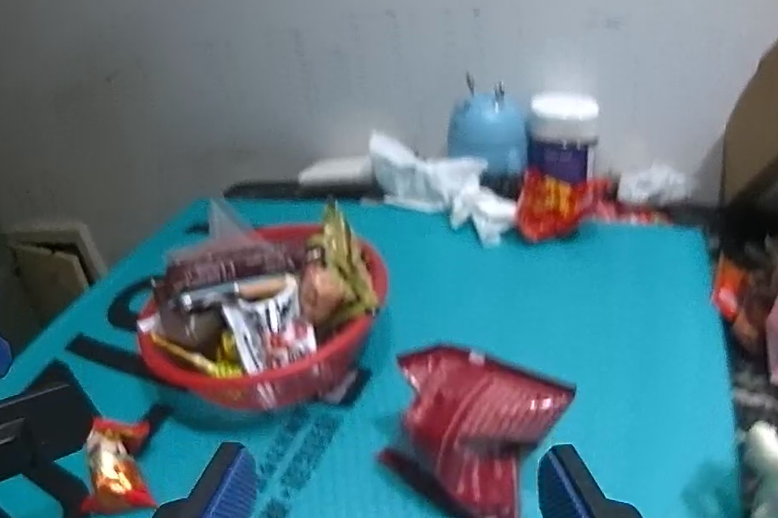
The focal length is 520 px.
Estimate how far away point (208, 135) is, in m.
0.676
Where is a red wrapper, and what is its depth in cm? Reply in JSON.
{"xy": [476, 414], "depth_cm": 23.5}
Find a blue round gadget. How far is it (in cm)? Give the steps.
Location: (486, 127)
Endpoints: (450, 118), (526, 137)
Span in the image = √((526 − 450)² + (137 − 118)²) = 78 px
Real span ≈ 7.7 cm
Distance from the camera = focal length × real span / span in the image = 520 × 7.7 / 78 = 51.3 cm
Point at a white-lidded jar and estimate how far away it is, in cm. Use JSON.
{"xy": [561, 123], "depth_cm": 45.6}
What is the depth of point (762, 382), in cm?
29.9
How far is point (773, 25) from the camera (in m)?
0.359
